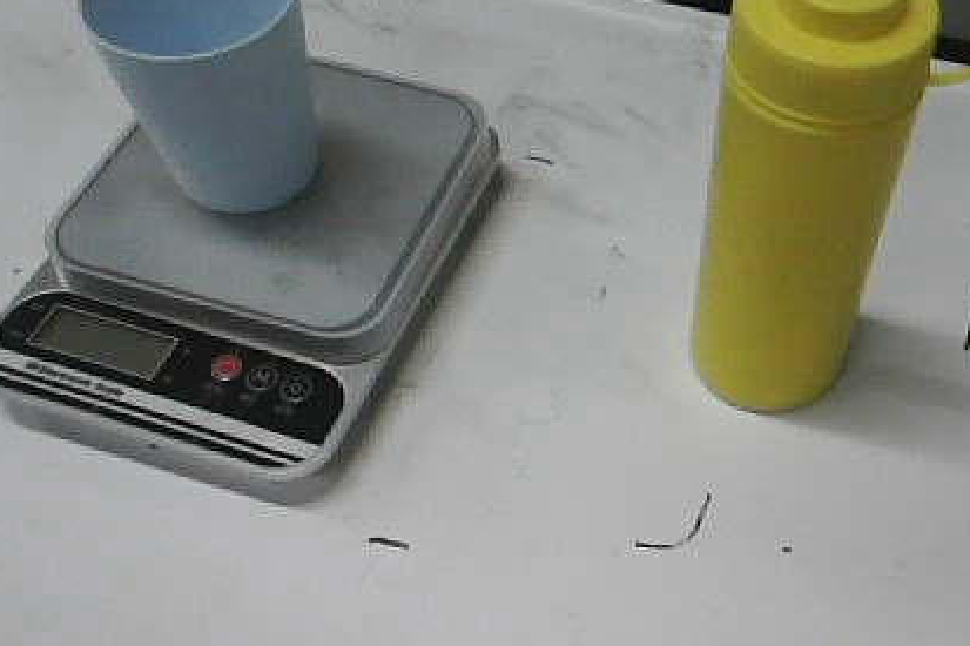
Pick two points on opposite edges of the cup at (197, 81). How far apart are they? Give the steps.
Real span ≈ 6.5 cm
Opposite edges: (122, 93), (308, 65)
Apparent span = sqrt((308 - 122)^2 + (93 - 65)^2) = 188 px
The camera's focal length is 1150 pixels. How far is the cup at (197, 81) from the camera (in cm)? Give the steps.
Distance from the camera = focal length * real span / apparent span = 1150 * 6.5 / 188 = 39.8 cm
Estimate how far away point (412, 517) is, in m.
0.433
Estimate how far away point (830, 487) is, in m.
0.446
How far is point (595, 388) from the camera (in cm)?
46.8
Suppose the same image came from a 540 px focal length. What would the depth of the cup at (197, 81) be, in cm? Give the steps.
Distance from the camera = focal length * real span / apparent span = 540 * 6.5 / 188 = 18.7 cm
